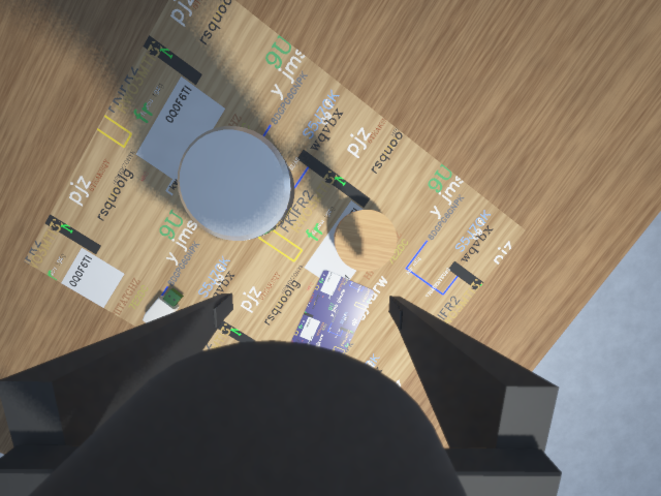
how much do we translate the arm in the plane perpendicular to the gripper's axis to target the card
right 16 millimeters and down 39 millimeters
Gripper needs to go left or right to reach the plug?
left
If the gripper were to line up with the point at column 473, row 266, would it shift left or right?
right
